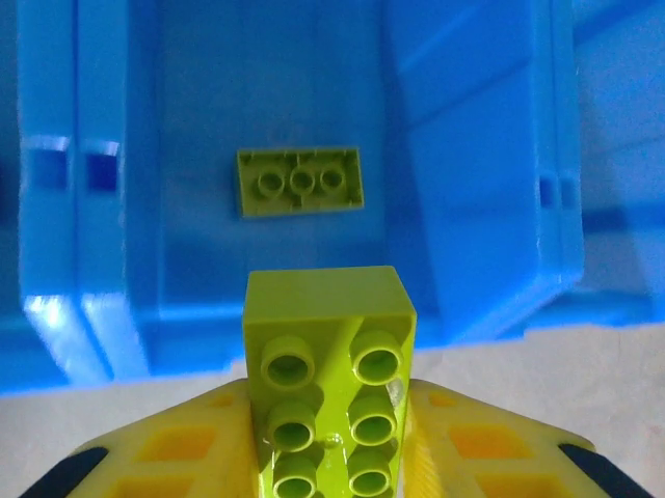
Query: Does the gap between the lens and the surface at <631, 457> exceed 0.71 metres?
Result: no
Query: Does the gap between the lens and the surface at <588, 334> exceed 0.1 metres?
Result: yes
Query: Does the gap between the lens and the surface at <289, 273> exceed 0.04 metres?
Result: yes
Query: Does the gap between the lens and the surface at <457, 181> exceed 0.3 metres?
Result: no
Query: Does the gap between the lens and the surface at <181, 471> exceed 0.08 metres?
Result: no
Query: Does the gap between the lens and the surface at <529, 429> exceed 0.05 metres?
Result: yes
